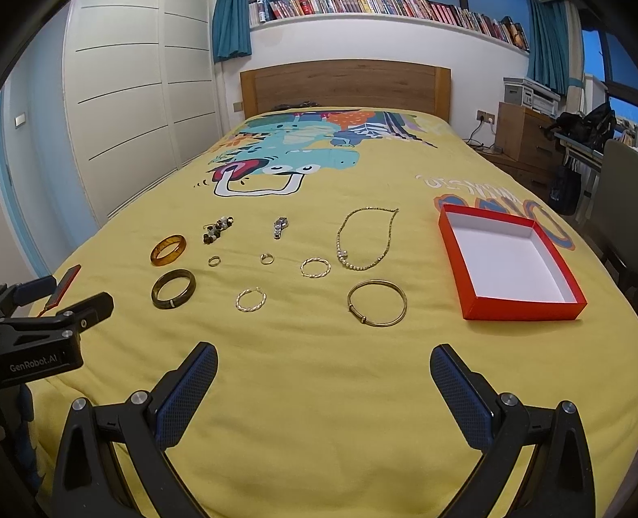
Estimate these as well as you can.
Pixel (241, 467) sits 14 cm from the camera.
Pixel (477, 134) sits 153 cm from the camera.
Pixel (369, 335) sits 24 cm from the camera.
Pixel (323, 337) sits 24 cm from the camera.
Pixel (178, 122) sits 128 cm from the camera.
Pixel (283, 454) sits 15 cm from the camera.
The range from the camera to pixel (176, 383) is 7 cm.
